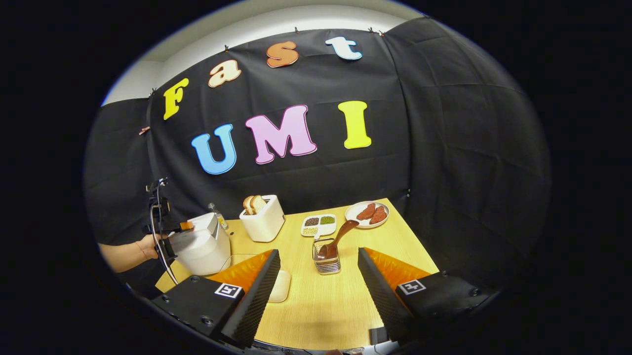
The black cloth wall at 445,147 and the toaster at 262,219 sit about 1013 mm from each other.
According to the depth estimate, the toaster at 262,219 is 623 mm from the camera.
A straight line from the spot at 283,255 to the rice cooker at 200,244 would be 321 mm long.
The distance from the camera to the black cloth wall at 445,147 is 643 mm.
